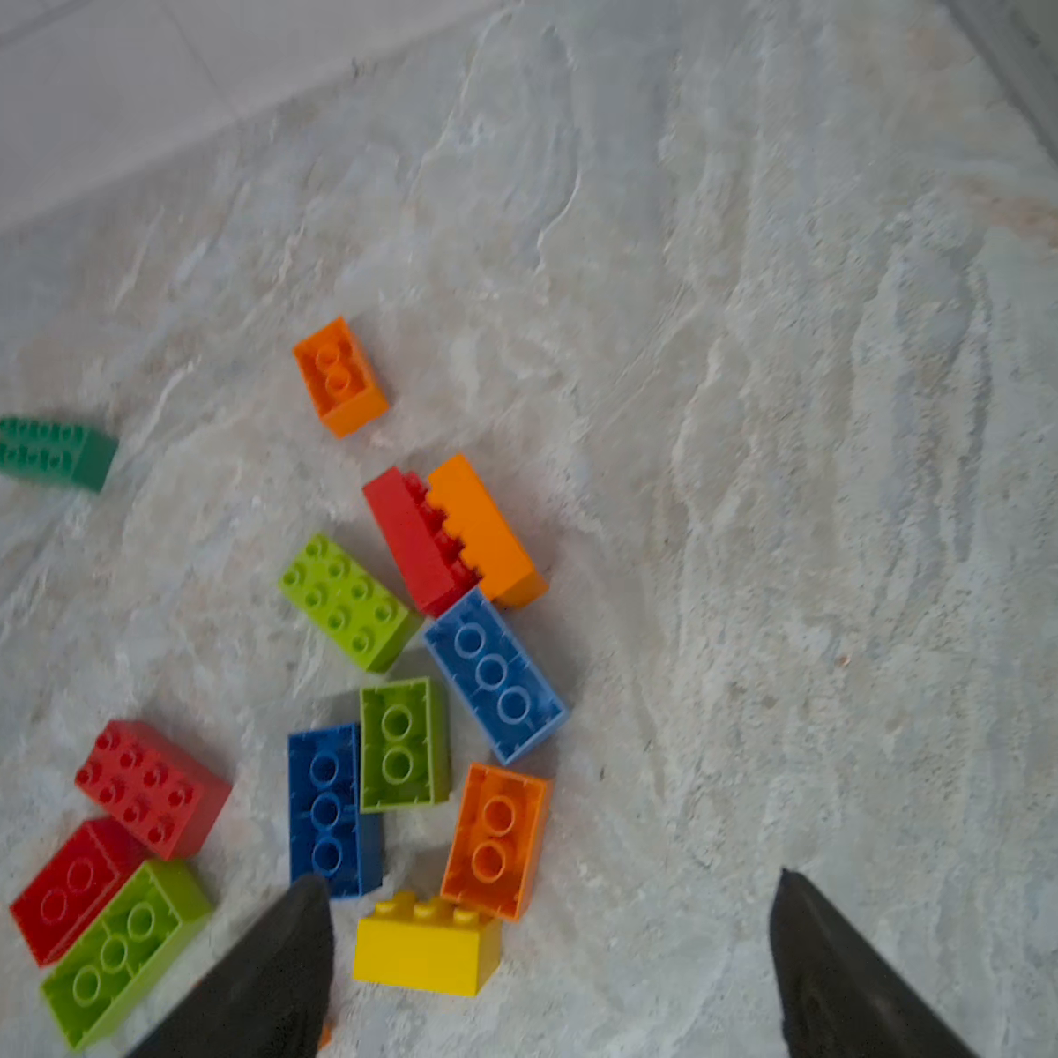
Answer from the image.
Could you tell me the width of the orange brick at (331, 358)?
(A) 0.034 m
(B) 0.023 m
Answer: A
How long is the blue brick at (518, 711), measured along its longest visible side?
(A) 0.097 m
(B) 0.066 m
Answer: B
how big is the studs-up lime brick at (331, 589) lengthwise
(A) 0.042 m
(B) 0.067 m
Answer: B
